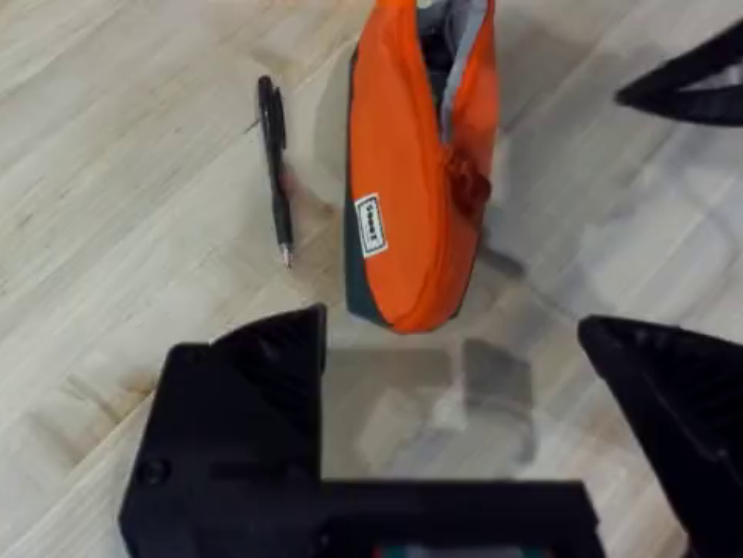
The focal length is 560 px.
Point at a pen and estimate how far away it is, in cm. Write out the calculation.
Position in the image: (268, 93)
Opposite edges: (267, 76), (288, 267)
Span in the image = √((288 - 267)² + (267 - 76)²) = 192 px
Actual span ≈ 14.2 cm
Distance from the camera = focal length × actual span / span in the image = 560 × 14.2 / 192 = 41.4 cm
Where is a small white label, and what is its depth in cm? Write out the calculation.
Position in the image: (369, 208)
Opposite edges: (364, 197), (376, 253)
Span in the image = √((376 - 364)² + (253 - 197)²) = 57 px
Actual span ≈ 3.7 cm
Distance from the camera = focal length × actual span / span in the image = 560 × 3.7 / 57 = 36.4 cm
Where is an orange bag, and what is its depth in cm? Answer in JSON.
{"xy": [423, 72], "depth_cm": 32.6}
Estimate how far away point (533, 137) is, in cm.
42.2
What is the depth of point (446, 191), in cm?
30.9
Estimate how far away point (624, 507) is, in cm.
36.6
